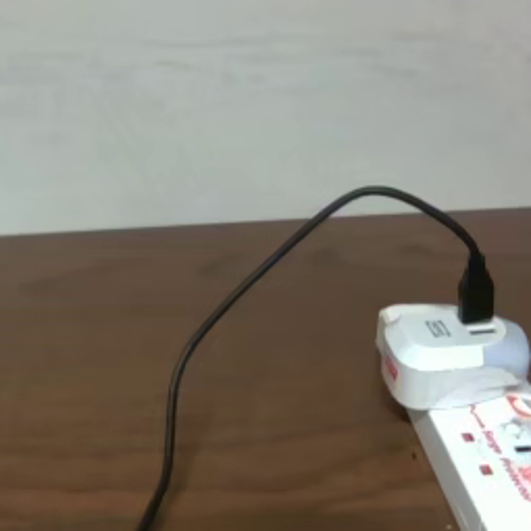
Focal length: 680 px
Can the hand, opened 10 centimeters, get around the white plug near (452, 363)?
a. No b. Yes
b
Need to know how long the white plug near (452, 363) is before moving on.
a. 3.8 centimeters b. 7.3 centimeters
b
depth of the white adapter near (517, 477)
a. 29.2 centimeters b. 14.5 centimeters
a
